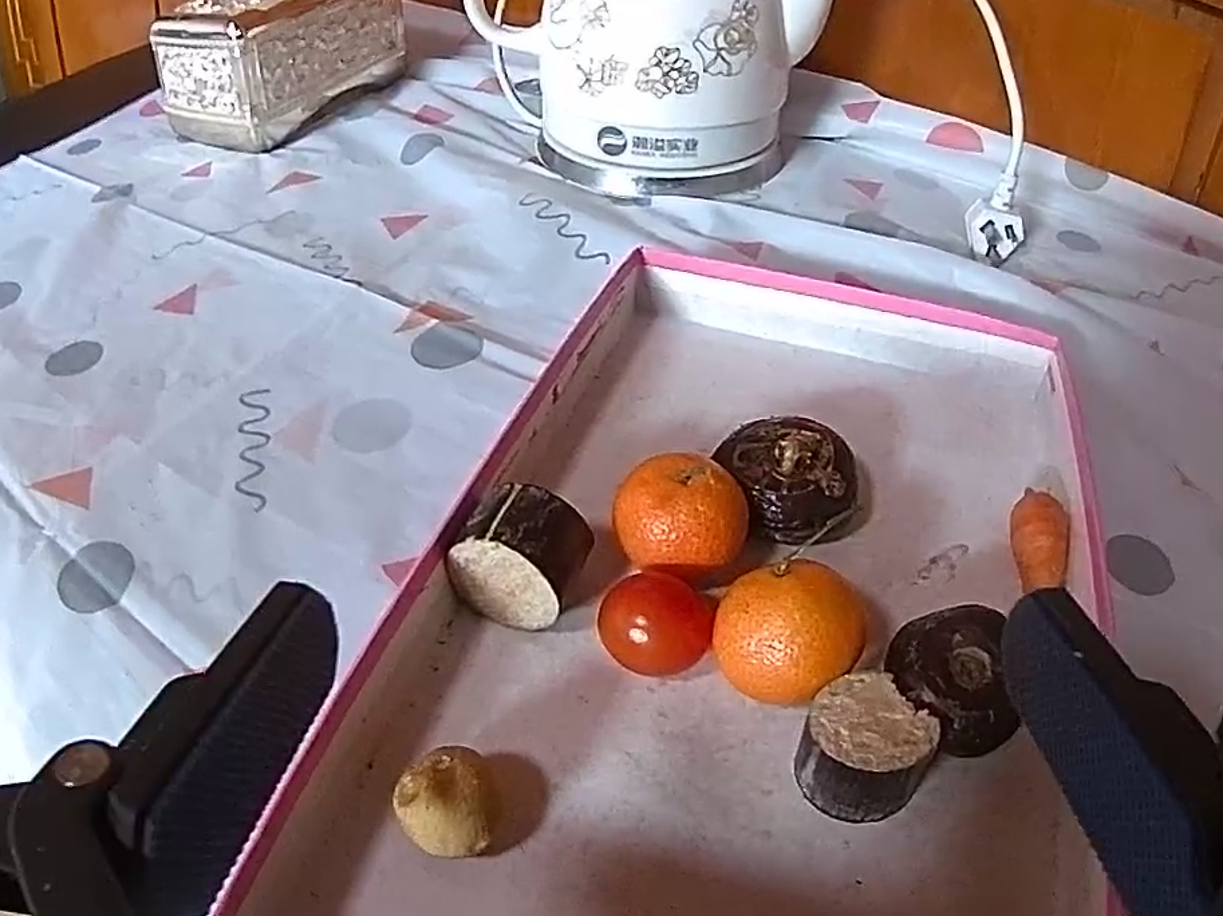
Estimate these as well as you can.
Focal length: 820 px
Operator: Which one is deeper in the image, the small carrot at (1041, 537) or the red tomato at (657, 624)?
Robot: The small carrot, by depth.
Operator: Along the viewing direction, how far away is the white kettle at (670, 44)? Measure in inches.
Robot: 16.2 inches from the camera.
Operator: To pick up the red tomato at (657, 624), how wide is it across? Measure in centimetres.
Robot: I'd put it at 3.1 centimetres.
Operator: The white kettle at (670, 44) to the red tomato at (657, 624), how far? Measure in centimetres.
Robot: Straight line: 30.9 centimetres.
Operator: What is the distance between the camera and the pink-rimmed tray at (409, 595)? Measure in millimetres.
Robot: 200 millimetres from the camera.
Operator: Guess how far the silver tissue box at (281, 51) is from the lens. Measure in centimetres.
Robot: About 48.2 centimetres from the camera.
